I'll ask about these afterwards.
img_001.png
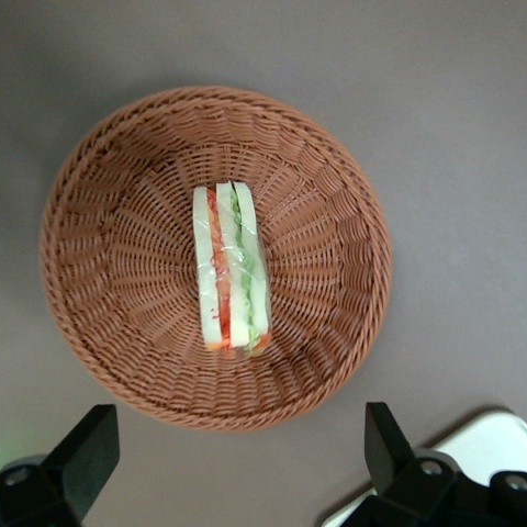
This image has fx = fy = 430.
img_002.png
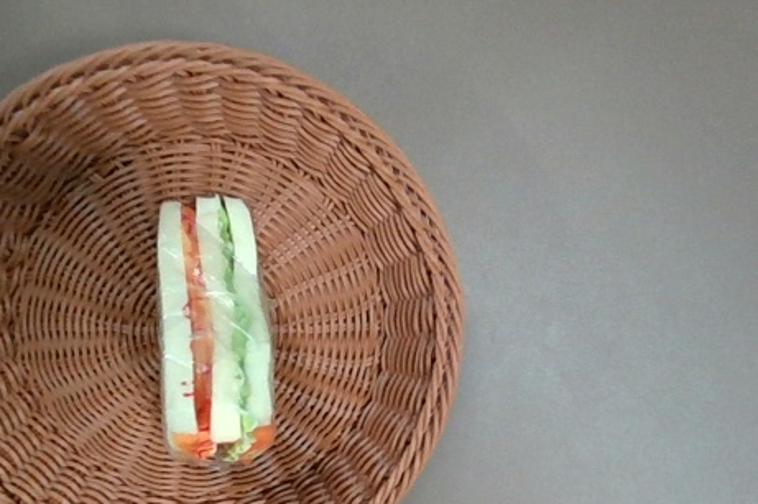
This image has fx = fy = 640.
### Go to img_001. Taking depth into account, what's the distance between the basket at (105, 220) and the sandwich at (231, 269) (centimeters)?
About 15.0 centimeters apart.

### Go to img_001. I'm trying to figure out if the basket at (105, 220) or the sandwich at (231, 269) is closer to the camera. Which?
The sandwich.

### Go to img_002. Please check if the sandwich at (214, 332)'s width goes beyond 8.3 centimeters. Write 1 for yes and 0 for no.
0

